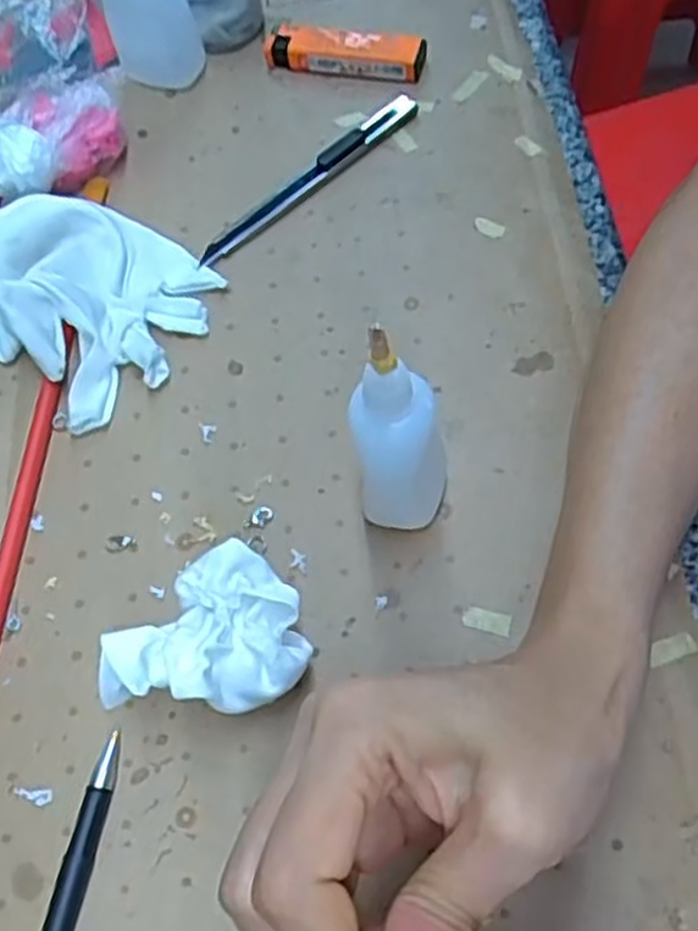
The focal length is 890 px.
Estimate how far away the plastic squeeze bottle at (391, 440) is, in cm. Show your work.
Edges: (379, 327), (411, 531)
True span ≈ 7.0 cm
Span in the image = √((411 − 379)² + (531 − 327)²) = 206 px
Depth = focal length × true span ÷ span in the image = 890 × 7.0 ÷ 206 = 30.2 cm
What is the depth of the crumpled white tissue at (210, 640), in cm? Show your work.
Edges: (99, 645), (313, 646)
True span ≈ 7.2 cm
Span in the image = √((313 − 99)² + (646 − 645)²) = 214 px
Depth = focal length × true span ÷ span in the image = 890 × 7.2 ÷ 214 = 29.9 cm
